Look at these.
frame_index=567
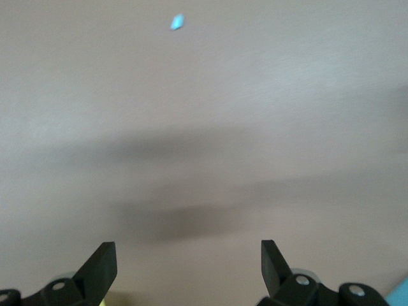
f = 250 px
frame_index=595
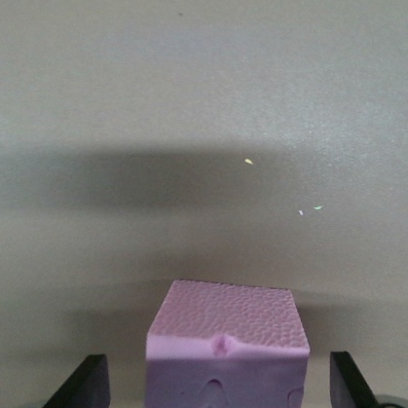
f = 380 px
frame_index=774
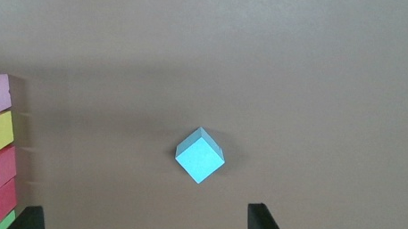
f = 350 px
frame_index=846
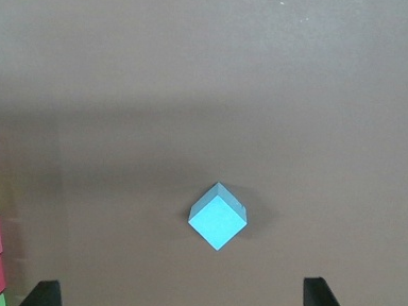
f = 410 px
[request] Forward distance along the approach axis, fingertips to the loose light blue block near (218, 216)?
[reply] 15.5 inches
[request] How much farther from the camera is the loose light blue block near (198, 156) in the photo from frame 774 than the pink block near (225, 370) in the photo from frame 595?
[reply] 16.7 inches
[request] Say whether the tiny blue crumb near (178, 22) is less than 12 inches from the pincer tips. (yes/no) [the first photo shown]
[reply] yes
